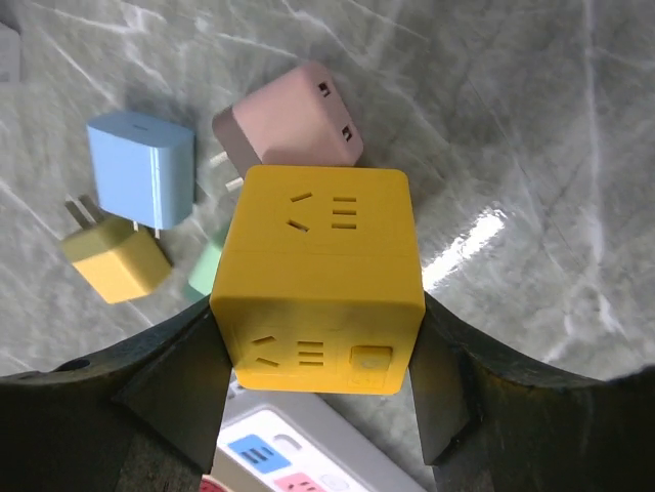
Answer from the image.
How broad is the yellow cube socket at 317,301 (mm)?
57 millimeters
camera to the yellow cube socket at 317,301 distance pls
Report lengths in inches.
4.2 inches
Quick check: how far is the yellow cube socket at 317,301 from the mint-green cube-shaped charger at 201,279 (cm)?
10.7 centimeters
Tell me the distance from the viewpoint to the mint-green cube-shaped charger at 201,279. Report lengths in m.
0.196 meters
